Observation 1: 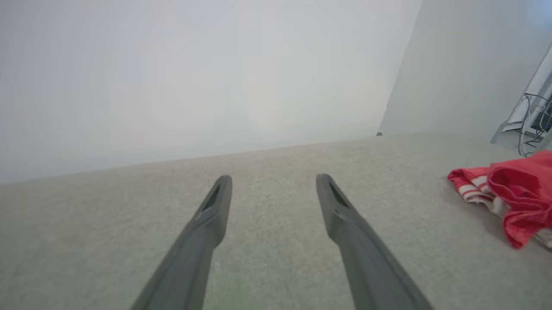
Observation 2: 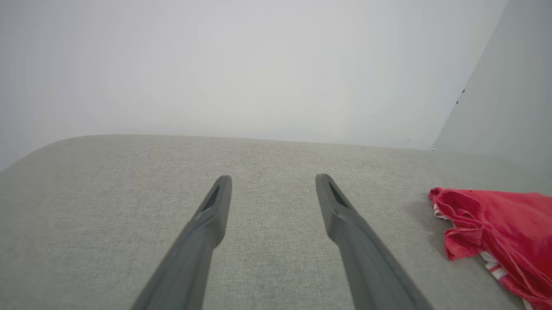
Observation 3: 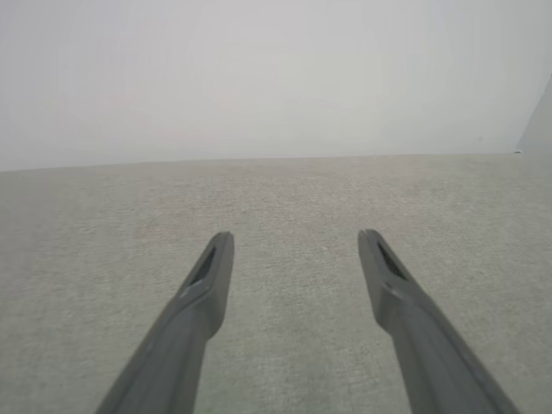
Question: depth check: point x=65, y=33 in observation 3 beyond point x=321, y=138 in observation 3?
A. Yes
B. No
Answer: B

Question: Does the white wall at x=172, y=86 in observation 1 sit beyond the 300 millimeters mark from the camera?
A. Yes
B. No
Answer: A

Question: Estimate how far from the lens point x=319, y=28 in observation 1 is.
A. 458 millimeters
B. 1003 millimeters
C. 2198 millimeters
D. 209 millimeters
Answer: A

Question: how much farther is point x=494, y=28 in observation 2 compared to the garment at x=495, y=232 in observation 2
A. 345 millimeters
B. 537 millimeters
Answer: A

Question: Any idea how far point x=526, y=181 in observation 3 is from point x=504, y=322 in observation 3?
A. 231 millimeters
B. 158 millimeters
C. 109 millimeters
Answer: A

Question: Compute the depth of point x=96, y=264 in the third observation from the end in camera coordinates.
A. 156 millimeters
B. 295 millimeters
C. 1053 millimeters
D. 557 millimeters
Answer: A

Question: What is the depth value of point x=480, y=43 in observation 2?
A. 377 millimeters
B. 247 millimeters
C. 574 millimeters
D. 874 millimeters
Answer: C

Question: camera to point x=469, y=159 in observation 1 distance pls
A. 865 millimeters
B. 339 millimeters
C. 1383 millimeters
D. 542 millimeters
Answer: B

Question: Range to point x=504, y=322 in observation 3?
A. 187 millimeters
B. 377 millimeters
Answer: A

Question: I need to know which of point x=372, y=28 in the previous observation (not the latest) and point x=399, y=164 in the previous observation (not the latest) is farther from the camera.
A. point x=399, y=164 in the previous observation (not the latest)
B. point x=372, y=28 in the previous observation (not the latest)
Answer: B

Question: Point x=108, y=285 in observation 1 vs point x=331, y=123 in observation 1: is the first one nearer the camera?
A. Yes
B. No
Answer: A

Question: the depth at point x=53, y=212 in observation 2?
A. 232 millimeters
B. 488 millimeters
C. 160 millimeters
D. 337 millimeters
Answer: A

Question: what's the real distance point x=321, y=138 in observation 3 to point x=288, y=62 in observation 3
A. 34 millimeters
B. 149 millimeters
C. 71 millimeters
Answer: B

